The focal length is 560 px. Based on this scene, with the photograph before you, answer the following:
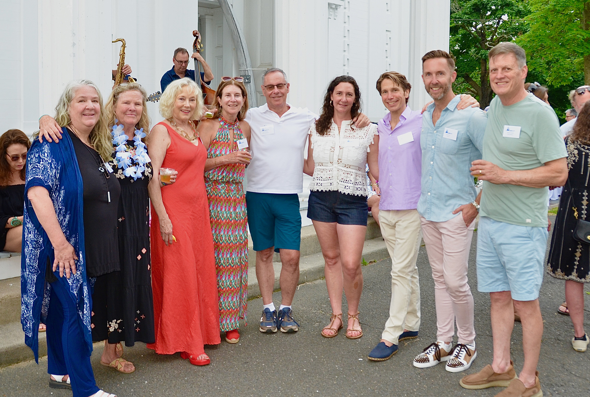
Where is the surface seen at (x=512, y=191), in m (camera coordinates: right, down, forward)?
(1.30, -0.04, 3.32)

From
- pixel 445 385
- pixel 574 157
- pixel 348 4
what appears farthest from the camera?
pixel 348 4

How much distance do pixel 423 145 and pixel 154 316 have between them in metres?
2.27

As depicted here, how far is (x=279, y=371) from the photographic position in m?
3.91

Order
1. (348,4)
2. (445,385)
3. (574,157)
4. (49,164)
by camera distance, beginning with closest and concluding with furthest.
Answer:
(49,164), (445,385), (574,157), (348,4)

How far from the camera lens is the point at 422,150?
12.9 ft

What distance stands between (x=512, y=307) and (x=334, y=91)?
205cm

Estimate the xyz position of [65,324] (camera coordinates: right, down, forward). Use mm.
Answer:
(-1321, 727, 3199)

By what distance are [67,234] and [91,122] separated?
668 mm

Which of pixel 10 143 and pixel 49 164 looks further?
pixel 10 143

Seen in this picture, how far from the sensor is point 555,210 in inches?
451

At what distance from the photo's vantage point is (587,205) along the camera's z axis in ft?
14.2

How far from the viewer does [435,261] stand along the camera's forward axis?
13.0ft

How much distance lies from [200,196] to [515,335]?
285 cm

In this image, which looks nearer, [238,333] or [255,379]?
[255,379]

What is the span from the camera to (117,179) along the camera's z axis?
11.8 ft

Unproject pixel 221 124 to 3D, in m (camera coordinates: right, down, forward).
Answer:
(-0.60, -0.60, 4.49)

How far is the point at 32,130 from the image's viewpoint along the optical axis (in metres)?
6.08

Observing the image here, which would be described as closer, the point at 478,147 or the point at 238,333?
the point at 478,147

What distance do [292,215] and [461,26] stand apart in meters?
28.1

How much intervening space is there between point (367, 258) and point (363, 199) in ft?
9.38

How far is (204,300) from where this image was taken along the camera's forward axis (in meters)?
4.24

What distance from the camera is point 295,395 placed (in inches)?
139
